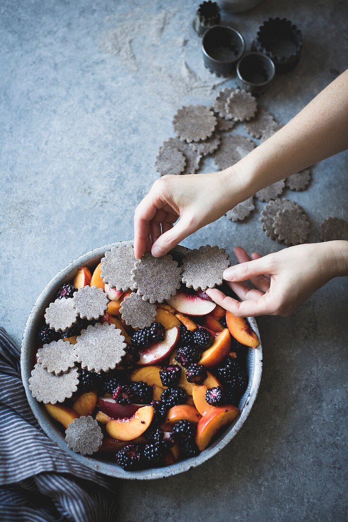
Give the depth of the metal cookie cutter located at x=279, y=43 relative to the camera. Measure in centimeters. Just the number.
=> 90.0
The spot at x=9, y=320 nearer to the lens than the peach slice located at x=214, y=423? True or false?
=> false
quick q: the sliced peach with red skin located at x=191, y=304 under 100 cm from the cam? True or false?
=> true
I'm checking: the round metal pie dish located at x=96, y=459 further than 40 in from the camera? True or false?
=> false
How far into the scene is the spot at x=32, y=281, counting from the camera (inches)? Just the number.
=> 30.4
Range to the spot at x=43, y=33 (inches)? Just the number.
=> 34.5
